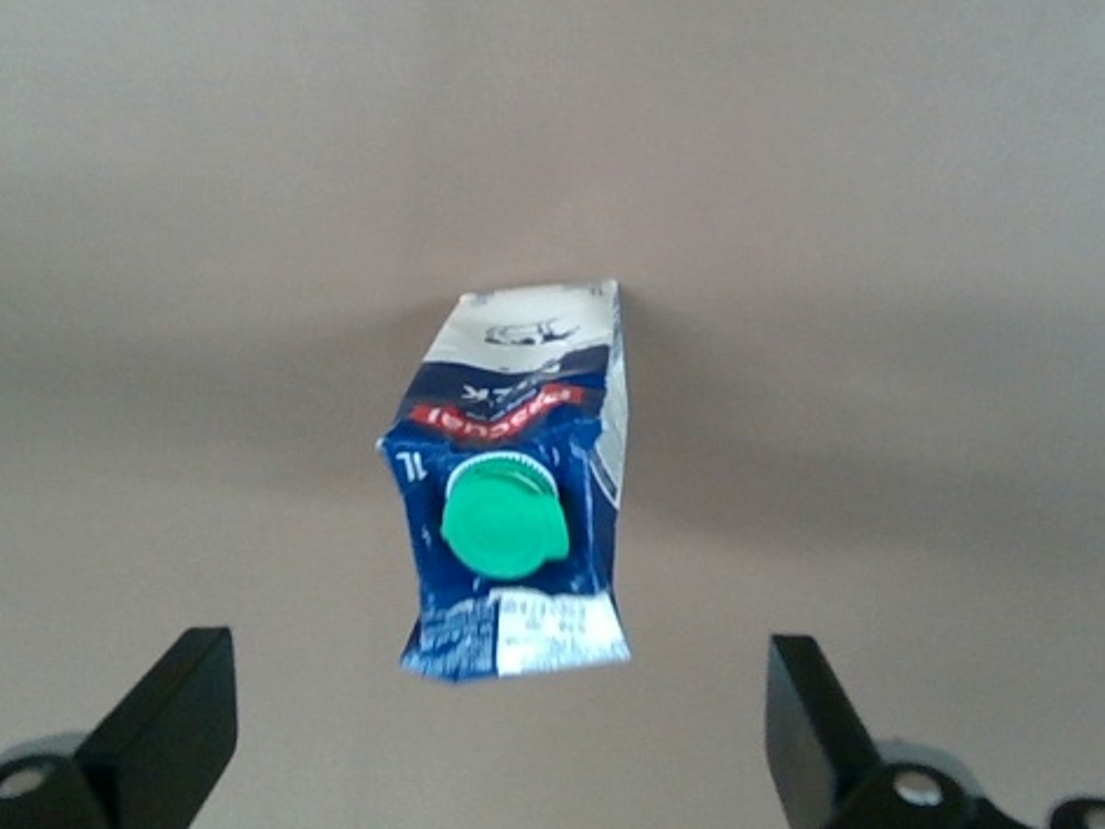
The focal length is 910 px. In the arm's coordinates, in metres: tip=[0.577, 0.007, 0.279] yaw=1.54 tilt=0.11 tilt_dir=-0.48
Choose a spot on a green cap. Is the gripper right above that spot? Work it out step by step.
Green cap: at (504, 528)
Going straight down, the gripper lands at: (540, 487)
Gap right in the picture ≈ -0.011 m
Gap up in the picture ≈ -0.012 m
Picture right, in the arm's axes = (cos(yaw), sin(yaw)) = (cos(1.54), sin(1.54)) = (0.031, 1.000)
Picture up, in the arm's axes = (-sin(yaw), cos(yaw)) = (-1.000, 0.031)
Move = gap right × picture right + gap up × picture up = -0.011 × (0.031, 1.000) + (-0.012) × (-1.000, 0.031) = (0.012, -0.011) m
Target = tip + move = (0.577, 0.007) + (0.012, -0.011) = (0.589, -0.004) m
Length of the move = √(0.012² + (-0.011)²) = 0.016 m
Lined up (within 0.02 m)? 0.016 < 0.02, so yes
